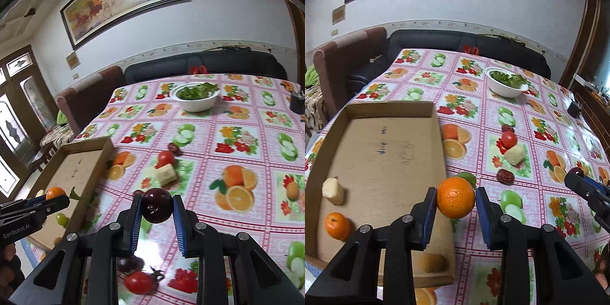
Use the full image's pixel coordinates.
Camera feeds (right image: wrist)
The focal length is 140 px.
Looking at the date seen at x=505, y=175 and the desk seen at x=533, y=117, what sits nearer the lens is the date.
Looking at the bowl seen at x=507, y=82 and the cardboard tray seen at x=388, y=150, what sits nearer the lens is the cardboard tray.
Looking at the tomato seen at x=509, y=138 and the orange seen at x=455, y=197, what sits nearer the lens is the orange.
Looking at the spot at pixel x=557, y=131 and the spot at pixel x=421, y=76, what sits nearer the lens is the spot at pixel x=557, y=131.
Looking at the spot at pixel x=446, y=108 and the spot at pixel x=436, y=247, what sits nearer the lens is the spot at pixel x=436, y=247.
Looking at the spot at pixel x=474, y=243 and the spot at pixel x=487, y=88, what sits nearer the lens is the spot at pixel x=474, y=243.
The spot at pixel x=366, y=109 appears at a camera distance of 254 mm.
